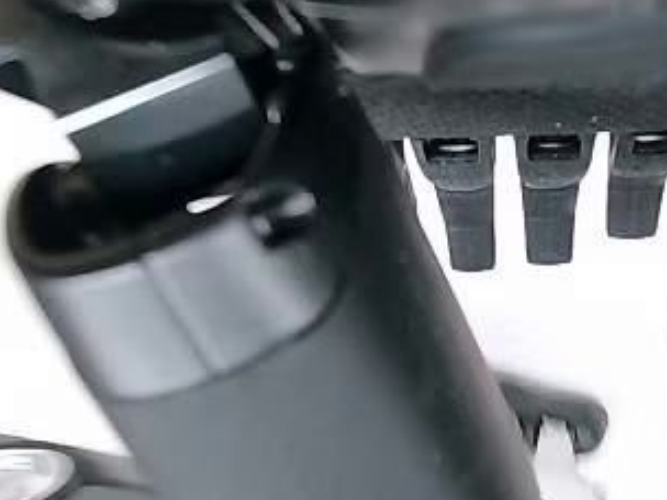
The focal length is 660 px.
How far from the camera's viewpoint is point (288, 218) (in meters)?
0.058

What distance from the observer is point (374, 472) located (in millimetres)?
65

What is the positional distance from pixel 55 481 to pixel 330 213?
78.7cm

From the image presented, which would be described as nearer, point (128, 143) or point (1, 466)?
point (128, 143)

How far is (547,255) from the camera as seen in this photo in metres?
0.173

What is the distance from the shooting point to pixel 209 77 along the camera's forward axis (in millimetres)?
58

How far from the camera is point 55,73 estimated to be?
5.9 cm

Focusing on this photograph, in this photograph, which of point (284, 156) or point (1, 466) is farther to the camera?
point (1, 466)

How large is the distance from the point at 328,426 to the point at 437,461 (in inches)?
0.52

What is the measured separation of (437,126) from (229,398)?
49mm

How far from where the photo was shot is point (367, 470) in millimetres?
65

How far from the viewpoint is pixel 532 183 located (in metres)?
0.147

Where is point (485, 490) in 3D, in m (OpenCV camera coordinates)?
(0.017, 0.027, 0.071)

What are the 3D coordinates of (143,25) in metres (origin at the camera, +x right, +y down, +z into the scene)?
(-0.014, -0.017, 0.058)

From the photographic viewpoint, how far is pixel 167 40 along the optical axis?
0.059 meters

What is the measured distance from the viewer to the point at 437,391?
0.220 feet

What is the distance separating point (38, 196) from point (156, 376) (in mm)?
19

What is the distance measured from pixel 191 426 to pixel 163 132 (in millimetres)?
26

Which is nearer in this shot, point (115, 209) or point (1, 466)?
point (115, 209)

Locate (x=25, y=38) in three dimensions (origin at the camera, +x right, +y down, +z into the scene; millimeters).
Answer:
(-23, -16, 59)
